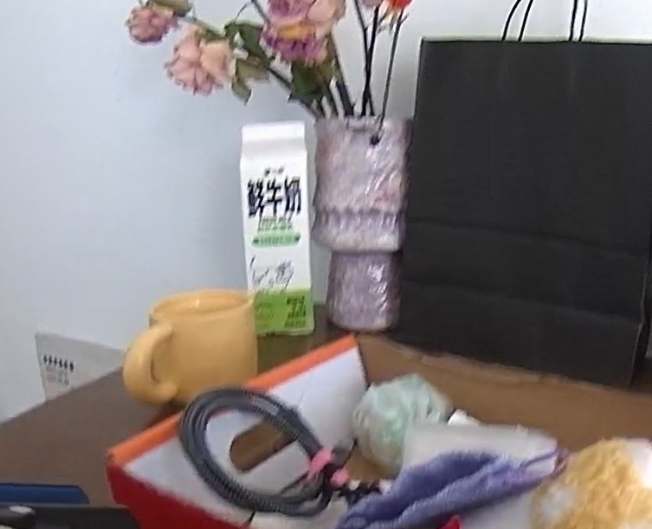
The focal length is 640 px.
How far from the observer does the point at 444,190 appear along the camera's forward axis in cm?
65.2

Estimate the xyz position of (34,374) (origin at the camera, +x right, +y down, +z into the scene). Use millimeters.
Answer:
(-698, 222, 1406)

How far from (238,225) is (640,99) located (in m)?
0.601

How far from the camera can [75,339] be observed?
1265 mm

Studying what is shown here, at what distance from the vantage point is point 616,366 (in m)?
0.559

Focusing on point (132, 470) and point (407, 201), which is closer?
point (132, 470)

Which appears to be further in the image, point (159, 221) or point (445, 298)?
point (159, 221)

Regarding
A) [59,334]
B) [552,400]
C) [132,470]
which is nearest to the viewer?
[132,470]

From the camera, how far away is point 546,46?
1.892 feet

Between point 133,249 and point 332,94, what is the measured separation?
55.2cm

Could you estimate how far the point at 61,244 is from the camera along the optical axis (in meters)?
1.236

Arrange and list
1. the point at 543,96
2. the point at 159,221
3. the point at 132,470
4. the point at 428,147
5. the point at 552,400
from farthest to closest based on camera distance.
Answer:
1. the point at 159,221
2. the point at 428,147
3. the point at 543,96
4. the point at 552,400
5. the point at 132,470

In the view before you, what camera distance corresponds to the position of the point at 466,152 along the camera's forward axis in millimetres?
634

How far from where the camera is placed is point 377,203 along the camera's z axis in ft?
2.272

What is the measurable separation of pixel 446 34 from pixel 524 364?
1.316ft

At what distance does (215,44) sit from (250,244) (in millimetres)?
225

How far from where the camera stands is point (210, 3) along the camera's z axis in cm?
92.7

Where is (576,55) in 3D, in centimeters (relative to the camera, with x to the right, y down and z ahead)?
(22.4, -20.8, 55.7)

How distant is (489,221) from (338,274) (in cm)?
19.6

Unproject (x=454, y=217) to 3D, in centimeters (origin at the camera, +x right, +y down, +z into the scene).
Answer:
(12.8, -4.9, 65.0)

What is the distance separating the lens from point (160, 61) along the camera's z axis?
39.48 inches

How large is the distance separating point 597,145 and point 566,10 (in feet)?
0.637

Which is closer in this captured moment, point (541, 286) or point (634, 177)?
point (634, 177)
